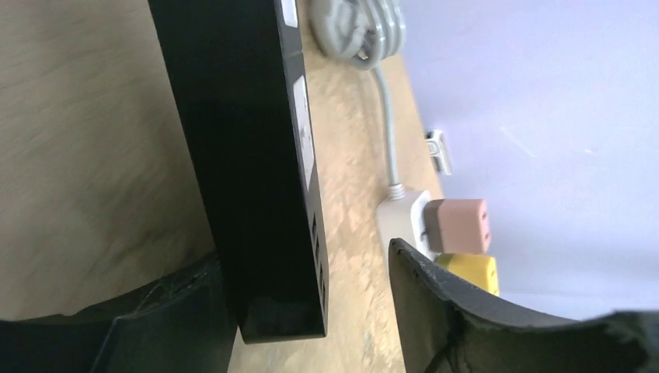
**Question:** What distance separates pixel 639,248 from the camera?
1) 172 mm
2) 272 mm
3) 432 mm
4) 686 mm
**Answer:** 3

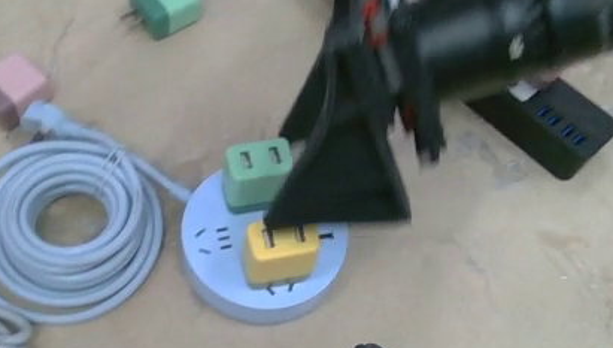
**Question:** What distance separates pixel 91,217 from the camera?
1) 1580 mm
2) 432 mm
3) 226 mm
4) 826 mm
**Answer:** 2

